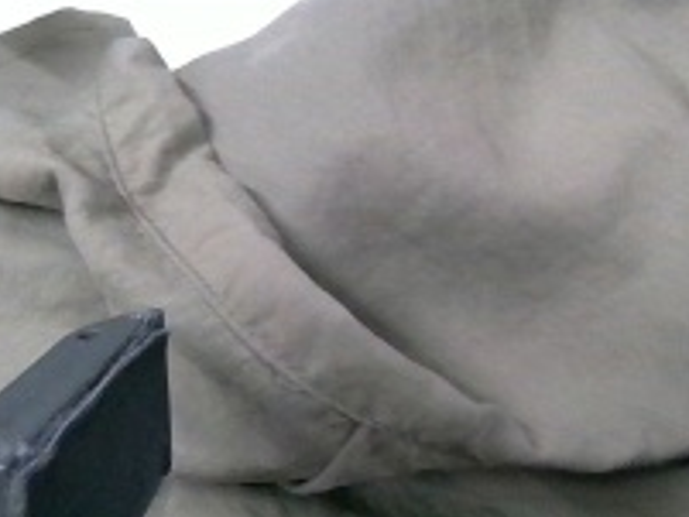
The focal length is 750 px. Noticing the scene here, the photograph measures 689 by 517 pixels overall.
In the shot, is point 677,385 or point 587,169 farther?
point 587,169

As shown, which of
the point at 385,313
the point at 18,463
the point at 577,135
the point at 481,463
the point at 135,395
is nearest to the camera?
the point at 18,463

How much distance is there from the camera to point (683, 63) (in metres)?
0.183

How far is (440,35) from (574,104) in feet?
0.116

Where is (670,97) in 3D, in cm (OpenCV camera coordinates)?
(7.6, -3.8, 17.3)

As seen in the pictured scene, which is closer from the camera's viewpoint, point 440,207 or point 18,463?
point 18,463

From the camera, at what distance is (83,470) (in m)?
0.070

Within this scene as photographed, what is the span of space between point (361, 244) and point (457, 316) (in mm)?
26

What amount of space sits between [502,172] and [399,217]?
2.6 centimetres

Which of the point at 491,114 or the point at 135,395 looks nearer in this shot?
the point at 135,395

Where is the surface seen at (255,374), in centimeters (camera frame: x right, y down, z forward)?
(-1.4, 1.8, 11.6)

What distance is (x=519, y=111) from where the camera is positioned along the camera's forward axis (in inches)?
6.85

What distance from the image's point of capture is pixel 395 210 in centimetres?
15.7

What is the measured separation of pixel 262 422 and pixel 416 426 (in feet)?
0.081

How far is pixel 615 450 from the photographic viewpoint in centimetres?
11.4

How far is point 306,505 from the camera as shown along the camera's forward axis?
0.419 ft

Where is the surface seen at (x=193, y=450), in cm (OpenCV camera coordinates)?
(-2.5, 3.2, 12.2)

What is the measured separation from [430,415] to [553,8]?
0.124m

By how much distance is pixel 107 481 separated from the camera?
2.97 inches

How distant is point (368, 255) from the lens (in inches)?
5.99

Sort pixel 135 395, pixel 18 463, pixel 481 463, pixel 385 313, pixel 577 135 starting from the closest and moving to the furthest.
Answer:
1. pixel 18 463
2. pixel 135 395
3. pixel 481 463
4. pixel 385 313
5. pixel 577 135

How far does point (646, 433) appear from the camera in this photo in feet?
0.376
